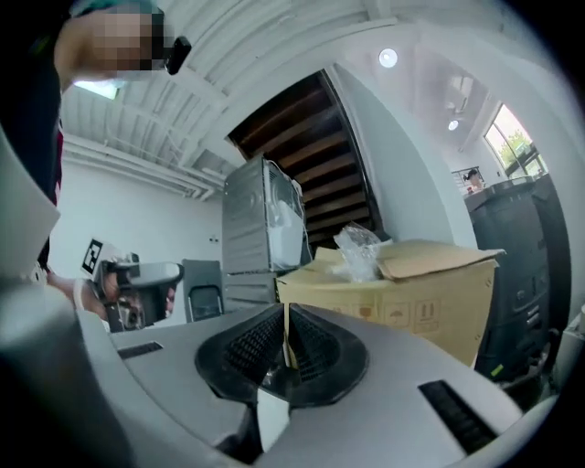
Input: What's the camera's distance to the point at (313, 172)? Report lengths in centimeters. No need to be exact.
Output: Depth: 171 centimeters.
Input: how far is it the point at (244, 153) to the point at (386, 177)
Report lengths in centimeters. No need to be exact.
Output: About 161 centimeters apart.
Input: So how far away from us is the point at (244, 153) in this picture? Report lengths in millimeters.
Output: Somewhere near 1559 millimeters.
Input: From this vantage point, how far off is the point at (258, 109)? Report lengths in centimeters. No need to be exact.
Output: The depth is 125 centimeters.
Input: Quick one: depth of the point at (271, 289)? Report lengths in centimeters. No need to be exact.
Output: About 71 centimeters from the camera.
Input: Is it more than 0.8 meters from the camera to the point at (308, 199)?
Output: yes
